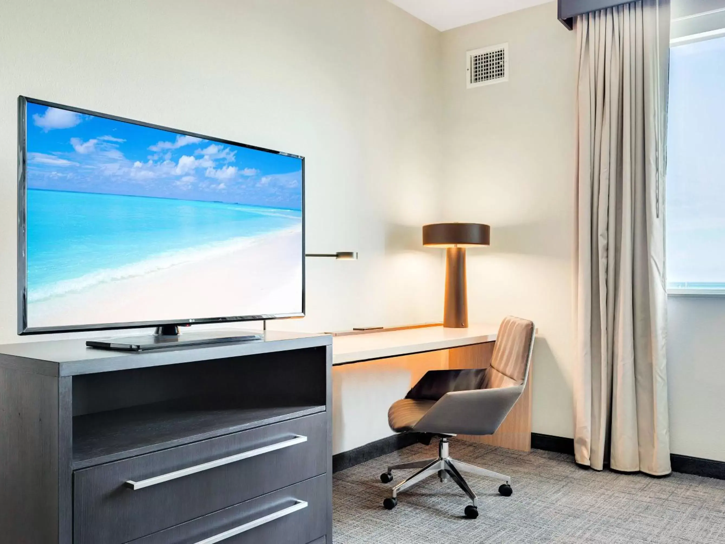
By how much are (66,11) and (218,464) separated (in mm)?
1584

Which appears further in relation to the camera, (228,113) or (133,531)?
(228,113)

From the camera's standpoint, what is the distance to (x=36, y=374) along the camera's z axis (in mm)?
1344

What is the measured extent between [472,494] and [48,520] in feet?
5.77

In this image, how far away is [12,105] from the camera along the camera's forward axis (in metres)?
1.84

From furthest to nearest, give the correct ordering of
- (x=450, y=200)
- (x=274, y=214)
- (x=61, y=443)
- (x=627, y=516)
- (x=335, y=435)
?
(x=450, y=200), (x=335, y=435), (x=627, y=516), (x=274, y=214), (x=61, y=443)

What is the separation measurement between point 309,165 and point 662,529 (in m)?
2.22

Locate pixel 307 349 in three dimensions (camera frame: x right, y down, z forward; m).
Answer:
(-0.19, 0.26, 2.00)

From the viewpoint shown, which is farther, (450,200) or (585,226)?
(450,200)

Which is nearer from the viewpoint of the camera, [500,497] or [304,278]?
[304,278]

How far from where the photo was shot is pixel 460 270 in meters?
3.49

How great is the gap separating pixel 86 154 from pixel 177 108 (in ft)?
2.81

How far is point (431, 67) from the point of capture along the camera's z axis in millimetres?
3897

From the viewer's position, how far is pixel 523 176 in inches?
143

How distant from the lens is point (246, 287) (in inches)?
77.5

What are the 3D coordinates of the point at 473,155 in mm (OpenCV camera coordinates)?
(722, -757, 3850)

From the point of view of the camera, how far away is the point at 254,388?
2.04m

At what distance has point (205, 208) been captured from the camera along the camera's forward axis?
6.00ft

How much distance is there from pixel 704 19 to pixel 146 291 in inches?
121

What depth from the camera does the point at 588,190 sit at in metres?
3.25

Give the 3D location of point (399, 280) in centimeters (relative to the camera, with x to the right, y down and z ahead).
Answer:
(22, 5, 357)

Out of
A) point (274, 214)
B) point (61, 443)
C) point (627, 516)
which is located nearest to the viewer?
point (61, 443)

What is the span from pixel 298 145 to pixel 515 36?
5.62ft
